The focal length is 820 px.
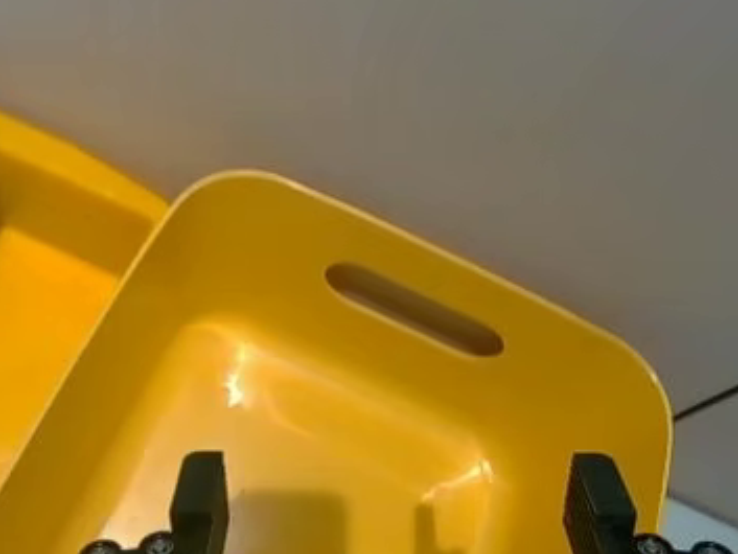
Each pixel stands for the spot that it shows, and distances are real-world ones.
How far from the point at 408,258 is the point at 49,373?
17.2 centimetres

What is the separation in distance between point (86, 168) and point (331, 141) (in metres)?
0.112

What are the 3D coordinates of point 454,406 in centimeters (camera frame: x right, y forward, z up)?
(4.2, 40.0, -6.4)

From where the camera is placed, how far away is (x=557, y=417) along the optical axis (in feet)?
1.189

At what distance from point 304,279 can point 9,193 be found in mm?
135

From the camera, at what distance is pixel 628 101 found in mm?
231

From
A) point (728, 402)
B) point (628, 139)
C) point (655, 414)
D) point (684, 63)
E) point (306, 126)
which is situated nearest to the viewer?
point (684, 63)

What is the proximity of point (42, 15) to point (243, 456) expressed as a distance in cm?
20.1

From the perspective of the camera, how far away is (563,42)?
22.3cm

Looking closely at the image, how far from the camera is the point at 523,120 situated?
0.251m

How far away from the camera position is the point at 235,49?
268mm

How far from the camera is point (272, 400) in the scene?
386mm

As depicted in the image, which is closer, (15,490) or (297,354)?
(15,490)

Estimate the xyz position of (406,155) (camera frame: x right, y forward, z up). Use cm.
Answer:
(1.3, 28.3, 4.1)

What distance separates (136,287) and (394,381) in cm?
15.1

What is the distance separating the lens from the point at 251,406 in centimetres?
38.1

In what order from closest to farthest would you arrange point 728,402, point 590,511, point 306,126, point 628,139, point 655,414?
point 590,511
point 628,139
point 306,126
point 655,414
point 728,402

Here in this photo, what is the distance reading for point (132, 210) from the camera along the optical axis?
335 mm

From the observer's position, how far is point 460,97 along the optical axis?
0.251m

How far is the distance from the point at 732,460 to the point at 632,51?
0.237m

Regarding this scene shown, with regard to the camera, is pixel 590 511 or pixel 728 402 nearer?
pixel 590 511

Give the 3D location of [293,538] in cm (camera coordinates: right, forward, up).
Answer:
(-3.4, 36.4, -11.8)
